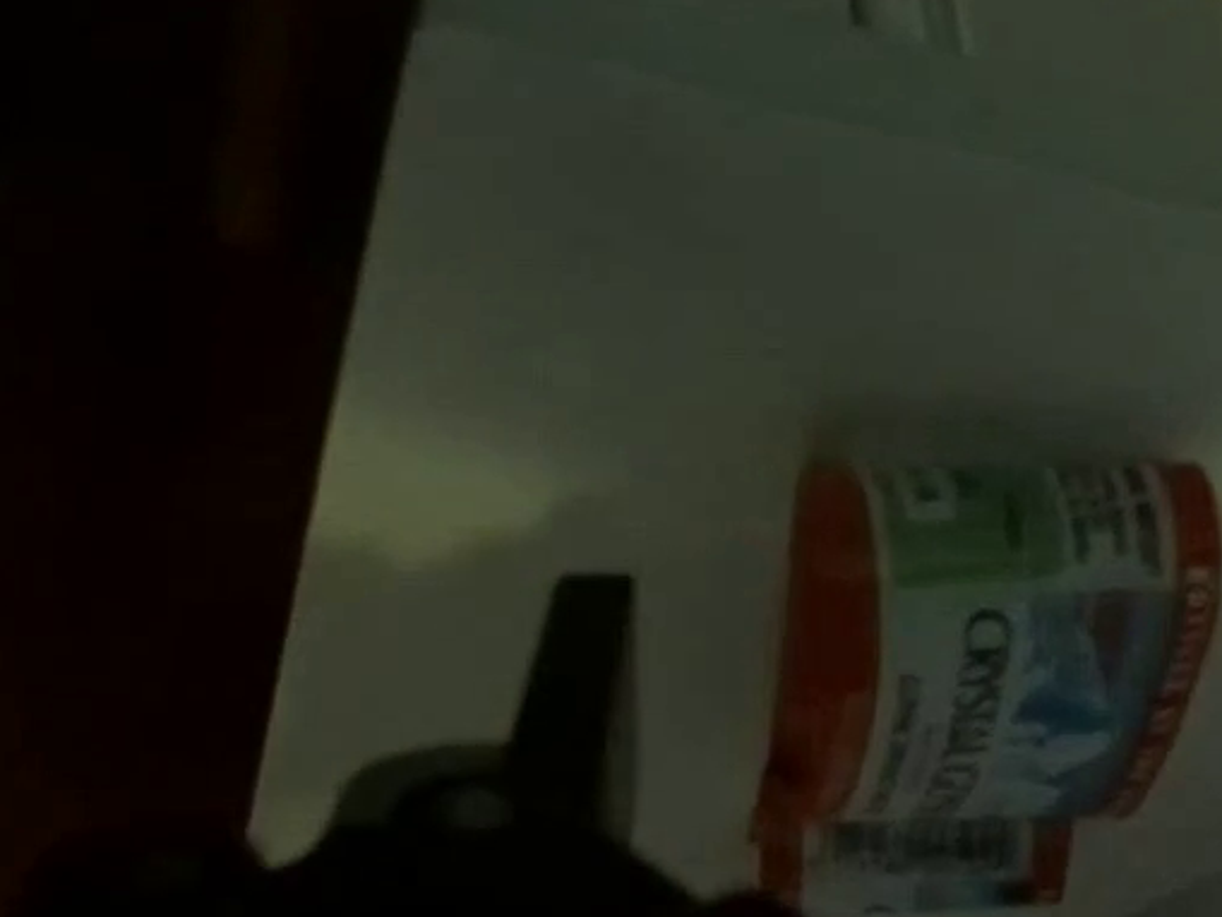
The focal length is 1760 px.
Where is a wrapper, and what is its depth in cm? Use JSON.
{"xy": [997, 644], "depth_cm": 17.8}
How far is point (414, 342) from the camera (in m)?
0.175
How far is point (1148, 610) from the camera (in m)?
0.179
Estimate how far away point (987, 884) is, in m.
0.230
